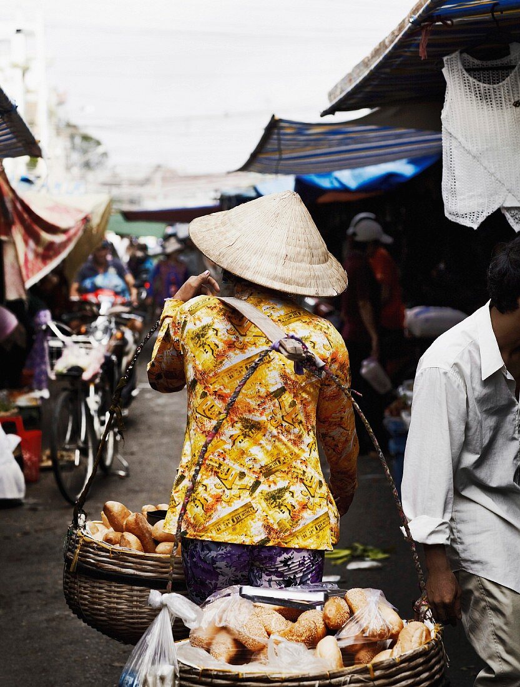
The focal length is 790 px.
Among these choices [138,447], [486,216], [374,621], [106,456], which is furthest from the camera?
[138,447]

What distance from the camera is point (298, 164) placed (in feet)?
25.8

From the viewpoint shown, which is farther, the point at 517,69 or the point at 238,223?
the point at 517,69

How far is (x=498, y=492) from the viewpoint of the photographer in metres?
2.42

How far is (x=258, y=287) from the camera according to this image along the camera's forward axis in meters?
2.45

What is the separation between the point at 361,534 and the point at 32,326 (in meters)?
4.50

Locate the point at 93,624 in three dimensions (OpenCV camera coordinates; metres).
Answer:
(-0.54, 0.91, 2.56)

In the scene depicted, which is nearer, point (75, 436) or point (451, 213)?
point (451, 213)

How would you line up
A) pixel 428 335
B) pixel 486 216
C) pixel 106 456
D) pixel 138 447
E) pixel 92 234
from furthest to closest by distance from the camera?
pixel 92 234
pixel 138 447
pixel 106 456
pixel 428 335
pixel 486 216

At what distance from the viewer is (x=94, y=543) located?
2.56 m

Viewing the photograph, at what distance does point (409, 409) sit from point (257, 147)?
2.75m

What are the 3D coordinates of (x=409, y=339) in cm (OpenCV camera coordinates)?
(144, -4, 763)

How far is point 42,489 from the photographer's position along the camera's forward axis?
23.1 ft

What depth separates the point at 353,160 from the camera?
7770 mm

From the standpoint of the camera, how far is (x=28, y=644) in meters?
4.17

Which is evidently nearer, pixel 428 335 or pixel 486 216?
pixel 486 216

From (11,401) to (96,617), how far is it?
16.8 feet

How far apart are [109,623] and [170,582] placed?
64cm

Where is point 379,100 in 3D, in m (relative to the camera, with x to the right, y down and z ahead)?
(0.72, -1.45, 4.74)

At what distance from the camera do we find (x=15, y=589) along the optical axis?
4902 millimetres

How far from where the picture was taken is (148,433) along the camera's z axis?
964 centimetres

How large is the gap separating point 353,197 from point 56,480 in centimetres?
428

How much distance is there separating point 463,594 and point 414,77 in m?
2.85
